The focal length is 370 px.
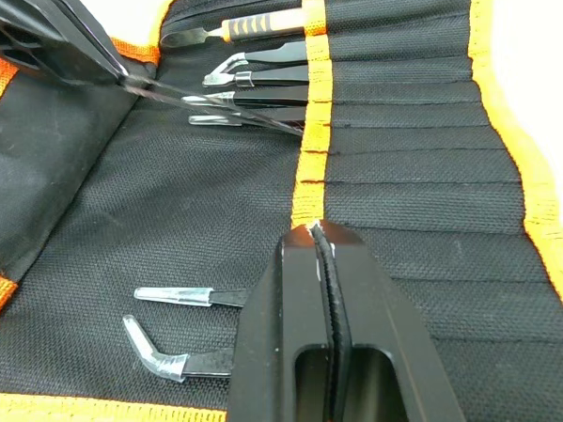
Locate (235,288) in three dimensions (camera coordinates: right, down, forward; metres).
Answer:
(-0.013, 0.021, 0.101)

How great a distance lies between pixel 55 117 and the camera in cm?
13.6

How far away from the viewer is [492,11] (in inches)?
6.08

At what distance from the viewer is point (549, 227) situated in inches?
3.83

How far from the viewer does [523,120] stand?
0.124 m

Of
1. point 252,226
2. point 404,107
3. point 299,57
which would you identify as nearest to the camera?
point 252,226

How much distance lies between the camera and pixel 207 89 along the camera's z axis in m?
0.166

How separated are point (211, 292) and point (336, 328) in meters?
0.047

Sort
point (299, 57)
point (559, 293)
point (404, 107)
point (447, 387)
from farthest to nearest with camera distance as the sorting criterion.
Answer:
point (299, 57), point (404, 107), point (559, 293), point (447, 387)

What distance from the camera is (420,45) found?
0.493 ft

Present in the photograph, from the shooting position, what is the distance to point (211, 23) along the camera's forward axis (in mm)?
179

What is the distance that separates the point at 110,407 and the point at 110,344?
0.65 inches

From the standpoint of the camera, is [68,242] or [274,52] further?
[274,52]

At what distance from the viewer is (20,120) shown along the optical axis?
12.9cm

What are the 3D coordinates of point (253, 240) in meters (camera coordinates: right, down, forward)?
(-0.009, 0.009, 0.110)

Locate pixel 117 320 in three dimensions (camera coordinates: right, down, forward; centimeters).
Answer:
(-4.5, 3.0, 10.0)

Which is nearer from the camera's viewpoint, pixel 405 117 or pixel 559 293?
pixel 559 293

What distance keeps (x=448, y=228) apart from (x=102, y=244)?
10.4cm

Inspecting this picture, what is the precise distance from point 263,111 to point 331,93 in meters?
0.028

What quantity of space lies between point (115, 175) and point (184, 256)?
0.049m

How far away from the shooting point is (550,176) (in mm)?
107

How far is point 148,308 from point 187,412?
3.0 cm

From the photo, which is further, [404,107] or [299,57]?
[299,57]
